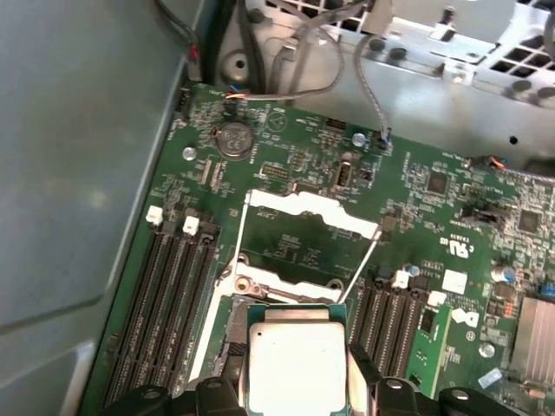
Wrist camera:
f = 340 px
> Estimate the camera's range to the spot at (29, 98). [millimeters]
100 millimeters
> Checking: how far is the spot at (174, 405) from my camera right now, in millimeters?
100 millimeters
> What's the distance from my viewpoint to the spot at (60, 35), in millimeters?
105 millimeters
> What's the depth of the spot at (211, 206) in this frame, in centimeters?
19.9 centimeters
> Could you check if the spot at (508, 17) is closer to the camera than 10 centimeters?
no
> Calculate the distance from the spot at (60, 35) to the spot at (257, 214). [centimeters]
12.3 centimeters
